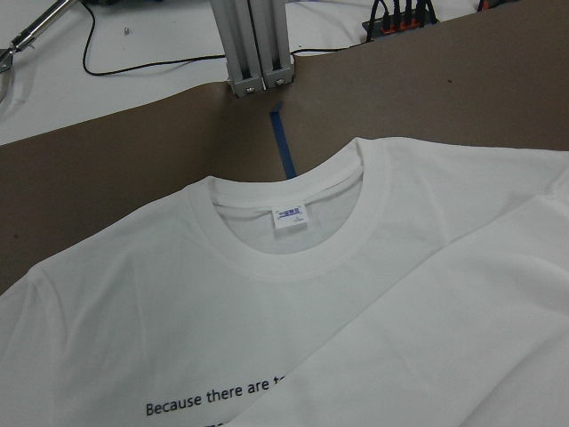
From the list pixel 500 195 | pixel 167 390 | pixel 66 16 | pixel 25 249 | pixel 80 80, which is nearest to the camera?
pixel 167 390

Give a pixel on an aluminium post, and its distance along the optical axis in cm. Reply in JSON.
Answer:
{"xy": [261, 44], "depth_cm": 38.5}

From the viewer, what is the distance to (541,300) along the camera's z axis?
33.2 cm

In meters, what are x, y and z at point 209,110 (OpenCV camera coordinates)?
(-0.082, -0.109, 0.440)

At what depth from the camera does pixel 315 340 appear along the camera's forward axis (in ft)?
1.110

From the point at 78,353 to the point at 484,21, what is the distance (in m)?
0.526

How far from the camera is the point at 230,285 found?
364 millimetres

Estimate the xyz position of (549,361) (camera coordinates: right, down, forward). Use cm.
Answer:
(20.2, 11.4, 31.3)

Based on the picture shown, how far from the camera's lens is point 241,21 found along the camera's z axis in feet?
1.171

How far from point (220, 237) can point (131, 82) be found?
0.356 meters

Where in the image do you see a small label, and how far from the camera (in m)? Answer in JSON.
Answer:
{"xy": [290, 217], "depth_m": 0.383}

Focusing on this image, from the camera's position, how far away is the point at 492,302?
33.5cm

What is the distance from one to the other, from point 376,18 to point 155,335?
508 mm

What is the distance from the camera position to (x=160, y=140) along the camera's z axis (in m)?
0.432

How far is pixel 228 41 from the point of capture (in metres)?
0.374

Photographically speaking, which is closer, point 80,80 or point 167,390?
point 167,390

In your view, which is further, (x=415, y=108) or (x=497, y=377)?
(x=415, y=108)

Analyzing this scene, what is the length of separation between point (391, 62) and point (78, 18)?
1.741ft

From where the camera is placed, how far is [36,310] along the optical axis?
37.2 centimetres
